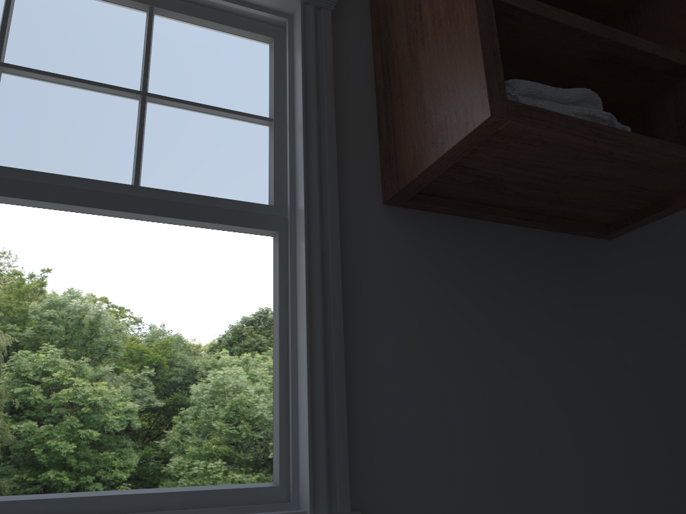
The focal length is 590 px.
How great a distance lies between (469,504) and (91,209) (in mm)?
859

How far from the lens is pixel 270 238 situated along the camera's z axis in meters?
14.8

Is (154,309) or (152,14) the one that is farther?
(154,309)

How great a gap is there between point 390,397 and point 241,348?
1286cm

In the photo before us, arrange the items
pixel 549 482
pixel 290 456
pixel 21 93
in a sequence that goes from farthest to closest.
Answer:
pixel 21 93 > pixel 549 482 > pixel 290 456

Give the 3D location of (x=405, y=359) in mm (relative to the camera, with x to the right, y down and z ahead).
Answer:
(120, 195, 1136)

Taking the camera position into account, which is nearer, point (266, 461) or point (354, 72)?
point (354, 72)

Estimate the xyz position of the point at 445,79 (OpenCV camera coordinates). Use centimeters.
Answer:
(18, -32, 106)

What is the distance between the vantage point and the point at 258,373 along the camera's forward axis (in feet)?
44.0

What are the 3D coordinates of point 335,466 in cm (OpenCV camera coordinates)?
(-1, 35, 99)

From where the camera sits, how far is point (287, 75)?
1272mm

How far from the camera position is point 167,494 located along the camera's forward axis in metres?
0.93

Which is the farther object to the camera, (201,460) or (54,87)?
(201,460)

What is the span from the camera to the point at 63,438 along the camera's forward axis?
1178 cm

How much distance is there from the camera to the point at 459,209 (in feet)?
4.18

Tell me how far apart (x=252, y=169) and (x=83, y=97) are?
34.2 inches

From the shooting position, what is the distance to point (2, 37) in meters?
1.08

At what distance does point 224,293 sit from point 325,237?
13.3m

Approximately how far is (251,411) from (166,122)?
1089 centimetres

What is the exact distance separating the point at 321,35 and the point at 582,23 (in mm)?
527

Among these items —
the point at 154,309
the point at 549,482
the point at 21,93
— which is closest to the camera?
the point at 549,482

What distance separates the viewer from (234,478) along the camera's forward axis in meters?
12.3

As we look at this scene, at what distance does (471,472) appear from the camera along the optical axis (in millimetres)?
1119
